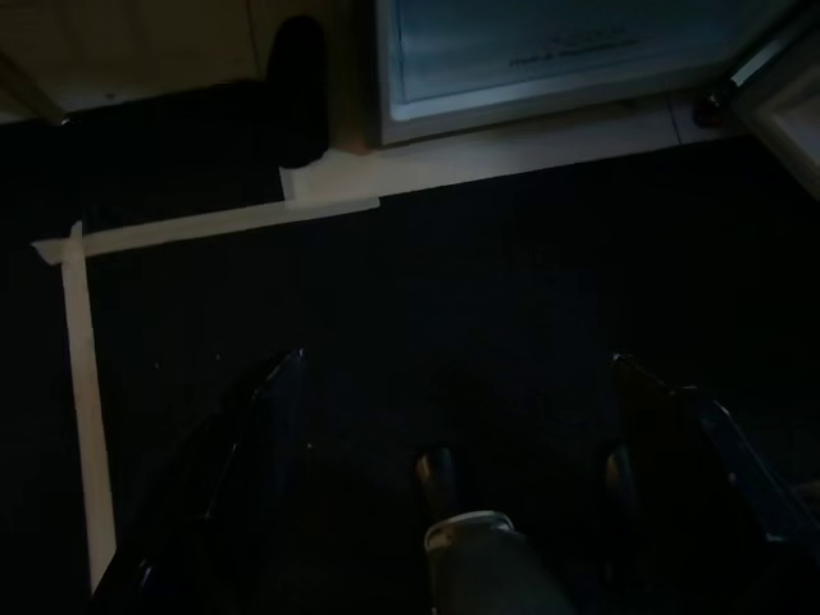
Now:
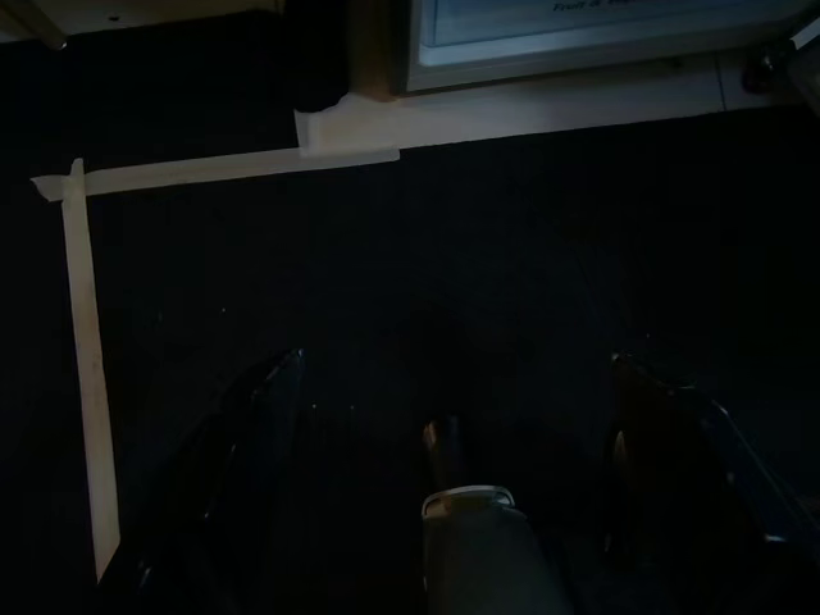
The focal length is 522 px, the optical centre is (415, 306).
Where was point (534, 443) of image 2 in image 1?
[526, 472]
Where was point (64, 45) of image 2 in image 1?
[64, 121]
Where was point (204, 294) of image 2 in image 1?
[198, 343]
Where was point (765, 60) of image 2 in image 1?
[711, 98]
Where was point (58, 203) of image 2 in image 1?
[58, 265]
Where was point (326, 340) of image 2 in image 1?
[317, 381]
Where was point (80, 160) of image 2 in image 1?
[79, 223]
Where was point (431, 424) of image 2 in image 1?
[424, 458]
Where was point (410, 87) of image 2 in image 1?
[385, 141]
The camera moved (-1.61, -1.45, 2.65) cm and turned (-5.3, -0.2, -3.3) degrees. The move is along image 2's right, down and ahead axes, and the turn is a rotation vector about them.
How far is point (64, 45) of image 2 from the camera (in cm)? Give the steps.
In image 1: (64, 121)
Lens distortion: small
Without the rotation = (64, 121) rotated by (5.3, 0.2, 3.3) degrees = (66, 44)
Parallax in x = 66 − 64 = 2 px, too small to triangulate
Depth by eye ≈ 62.0 cm
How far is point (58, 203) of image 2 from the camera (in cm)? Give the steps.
In image 1: (58, 265)
Lens distortion: small
Without the rotation = (58, 265) rotated by (5.3, 0.2, 3.3) degrees = (60, 195)
Parallax in y = 195 − 203 = -8 px, too small to triangulate
Depth by eye ≈ 61.2 cm
